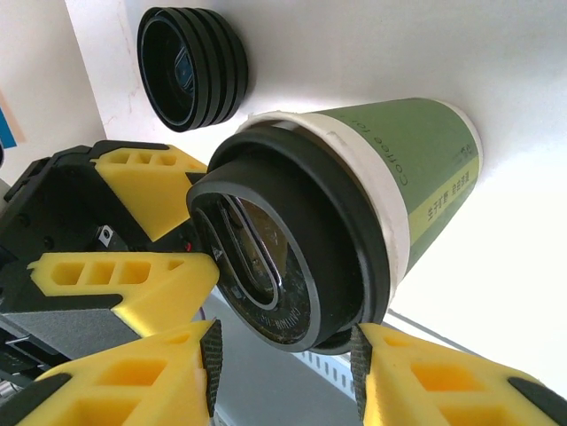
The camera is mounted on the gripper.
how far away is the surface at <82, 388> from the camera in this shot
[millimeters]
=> 60 millimeters
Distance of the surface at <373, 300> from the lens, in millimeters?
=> 102 millimeters
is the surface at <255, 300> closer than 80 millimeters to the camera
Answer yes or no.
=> no
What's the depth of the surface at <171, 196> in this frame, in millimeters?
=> 185 millimeters
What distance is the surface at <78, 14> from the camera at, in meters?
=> 0.506 meters
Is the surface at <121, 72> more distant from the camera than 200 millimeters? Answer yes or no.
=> yes
